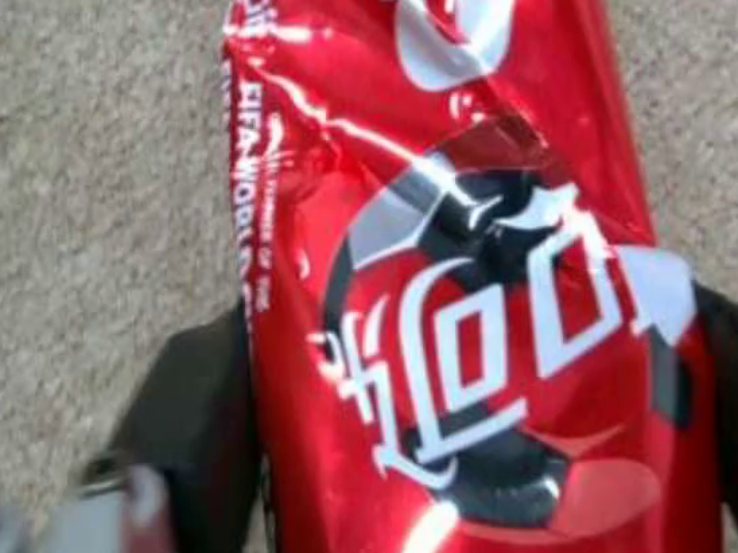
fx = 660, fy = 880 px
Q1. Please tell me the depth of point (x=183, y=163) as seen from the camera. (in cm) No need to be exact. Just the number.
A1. 15

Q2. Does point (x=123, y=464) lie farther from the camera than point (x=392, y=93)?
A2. No

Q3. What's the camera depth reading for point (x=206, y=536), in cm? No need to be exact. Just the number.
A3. 8

